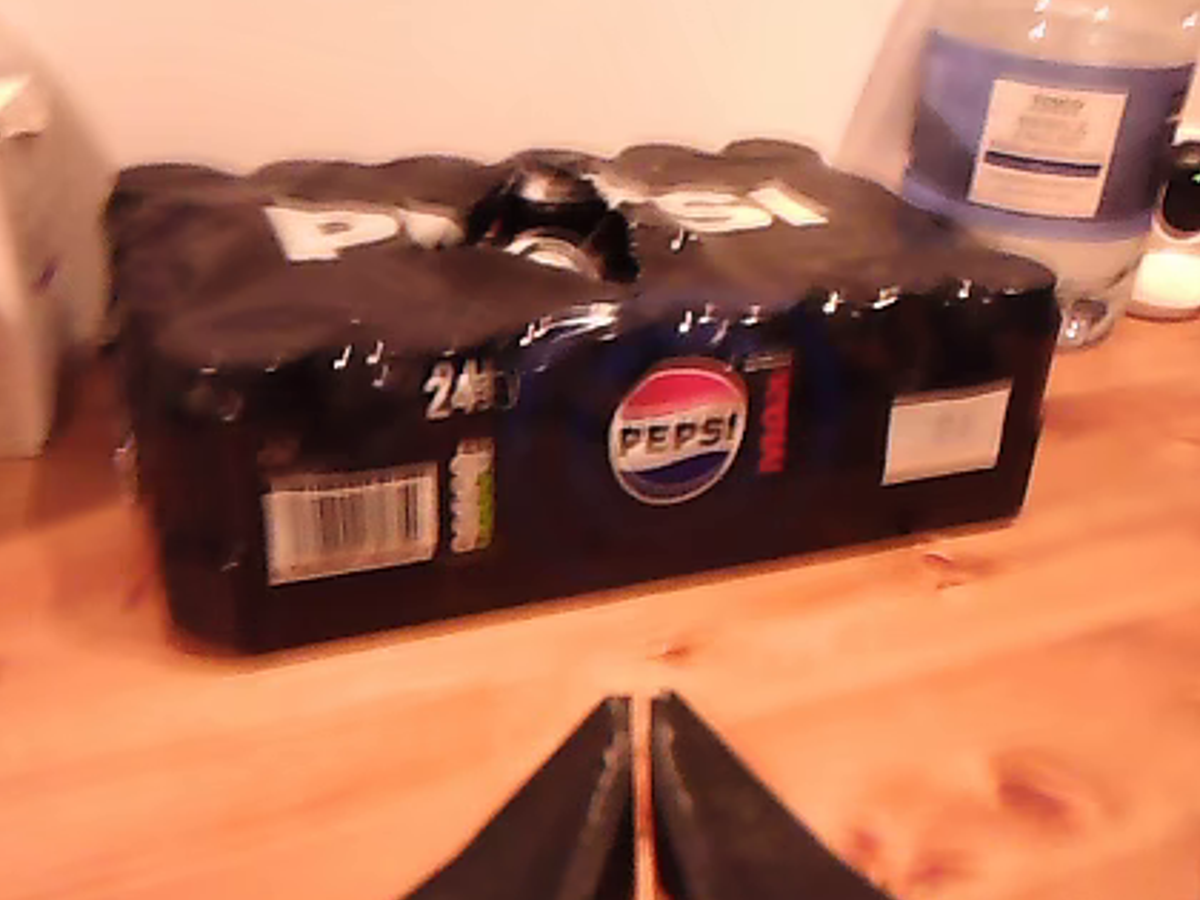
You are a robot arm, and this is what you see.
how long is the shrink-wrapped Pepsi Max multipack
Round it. About 0.39 m, I think.
